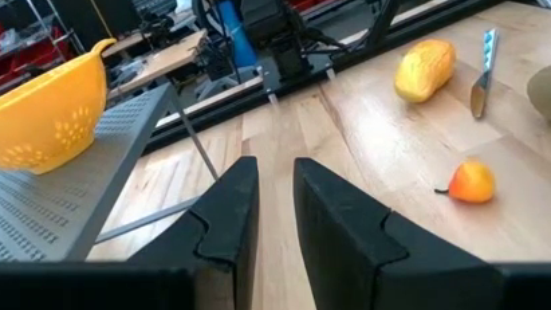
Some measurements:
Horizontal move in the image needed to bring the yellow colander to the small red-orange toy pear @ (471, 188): right.
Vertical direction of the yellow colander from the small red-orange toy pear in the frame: up
